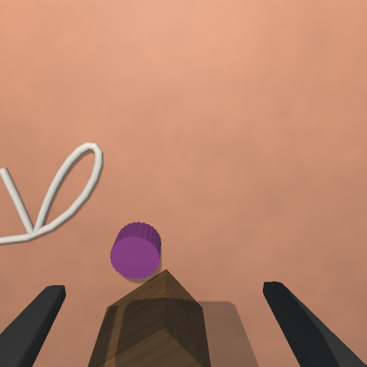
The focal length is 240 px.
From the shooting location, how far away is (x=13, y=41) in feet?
0.51

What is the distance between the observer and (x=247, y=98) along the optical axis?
0.571 ft

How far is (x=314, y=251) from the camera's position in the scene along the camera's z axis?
0.21 meters

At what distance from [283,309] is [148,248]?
11.5cm

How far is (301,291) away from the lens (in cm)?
22.8

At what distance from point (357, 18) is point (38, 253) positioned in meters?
0.30

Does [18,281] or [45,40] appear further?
[18,281]

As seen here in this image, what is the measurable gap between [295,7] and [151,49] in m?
0.10

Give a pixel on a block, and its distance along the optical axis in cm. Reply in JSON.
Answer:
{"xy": [153, 328], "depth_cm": 16.2}

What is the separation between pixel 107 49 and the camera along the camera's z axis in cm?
16.0

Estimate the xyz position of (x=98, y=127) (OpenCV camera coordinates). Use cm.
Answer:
(-6.3, -4.1, 17.5)

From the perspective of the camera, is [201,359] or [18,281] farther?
[18,281]

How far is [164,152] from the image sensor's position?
0.601 ft

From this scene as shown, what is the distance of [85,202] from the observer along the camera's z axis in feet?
0.63

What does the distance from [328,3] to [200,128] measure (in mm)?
109

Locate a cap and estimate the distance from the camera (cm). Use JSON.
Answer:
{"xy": [136, 251], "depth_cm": 18.1}

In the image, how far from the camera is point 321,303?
233 mm

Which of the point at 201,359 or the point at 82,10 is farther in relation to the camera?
the point at 201,359

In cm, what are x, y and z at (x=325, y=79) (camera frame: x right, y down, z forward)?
(9.6, -7.1, 17.3)
